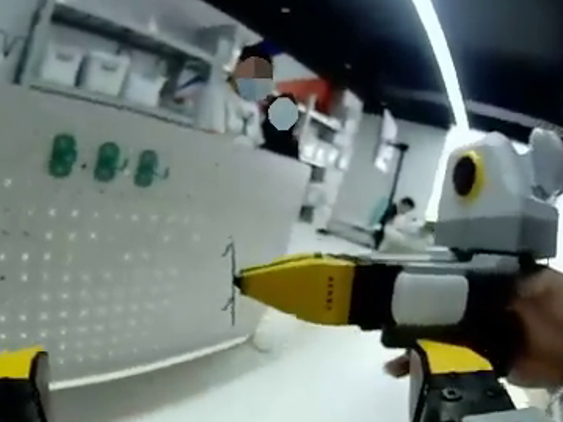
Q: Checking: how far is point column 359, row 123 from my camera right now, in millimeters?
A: It's 5589mm away.
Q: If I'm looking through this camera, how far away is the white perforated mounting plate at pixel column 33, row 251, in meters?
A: Looks like 0.270m.
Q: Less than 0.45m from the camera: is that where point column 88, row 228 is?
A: yes
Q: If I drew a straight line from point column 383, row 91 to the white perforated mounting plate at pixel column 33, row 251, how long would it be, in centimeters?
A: approx 526.4cm
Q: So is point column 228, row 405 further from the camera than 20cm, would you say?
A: yes
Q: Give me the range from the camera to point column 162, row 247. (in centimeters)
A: That's 40.8cm.
